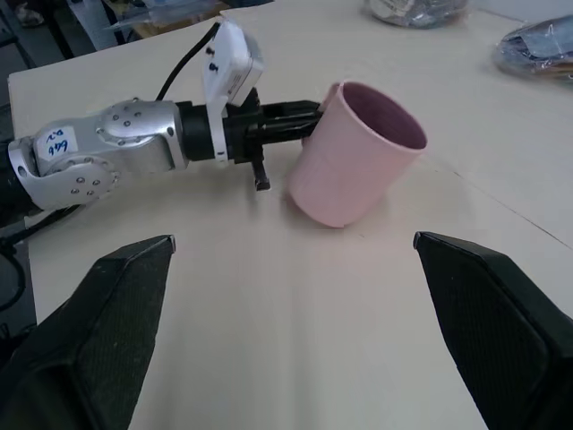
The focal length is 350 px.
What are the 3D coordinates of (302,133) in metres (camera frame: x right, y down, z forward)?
(0.017, -0.066, 0.288)

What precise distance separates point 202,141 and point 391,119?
153 millimetres

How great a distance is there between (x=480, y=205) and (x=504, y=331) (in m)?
0.312

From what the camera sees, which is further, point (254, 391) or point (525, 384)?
point (254, 391)

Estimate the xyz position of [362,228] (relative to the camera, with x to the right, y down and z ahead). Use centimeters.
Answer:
(7.3, 1.3, 31.9)

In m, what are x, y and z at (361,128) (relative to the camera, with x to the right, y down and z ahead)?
(0.053, -0.057, 0.236)

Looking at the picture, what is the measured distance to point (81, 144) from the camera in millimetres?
247

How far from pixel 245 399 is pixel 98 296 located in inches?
7.67

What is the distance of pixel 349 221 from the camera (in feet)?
0.989

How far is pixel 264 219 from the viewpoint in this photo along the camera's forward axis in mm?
327

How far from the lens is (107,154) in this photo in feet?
0.815

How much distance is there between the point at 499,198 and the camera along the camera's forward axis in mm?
341

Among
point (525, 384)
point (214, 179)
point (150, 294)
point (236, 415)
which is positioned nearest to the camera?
point (525, 384)

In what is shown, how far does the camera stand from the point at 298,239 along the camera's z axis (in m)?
0.312

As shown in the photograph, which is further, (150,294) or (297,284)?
(297,284)

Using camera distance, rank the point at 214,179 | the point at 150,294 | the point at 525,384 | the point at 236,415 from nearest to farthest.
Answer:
the point at 525,384 < the point at 150,294 < the point at 236,415 < the point at 214,179

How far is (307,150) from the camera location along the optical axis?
0.286m

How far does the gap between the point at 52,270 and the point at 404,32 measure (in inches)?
24.83

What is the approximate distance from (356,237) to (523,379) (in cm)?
25.3

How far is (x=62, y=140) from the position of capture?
0.248 metres

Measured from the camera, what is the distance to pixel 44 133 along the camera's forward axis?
0.253 meters

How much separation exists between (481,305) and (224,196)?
0.963 ft

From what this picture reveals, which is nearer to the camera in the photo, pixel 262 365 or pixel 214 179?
pixel 262 365
